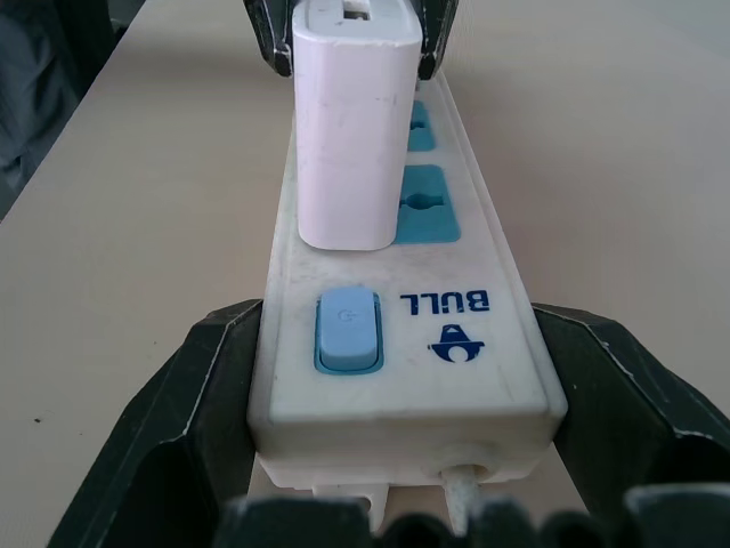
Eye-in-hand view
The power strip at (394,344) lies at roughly 8.4 centimeters from the camera.
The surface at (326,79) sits 7.9 centimeters from the camera.
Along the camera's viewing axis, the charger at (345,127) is 8.2 centimeters out.
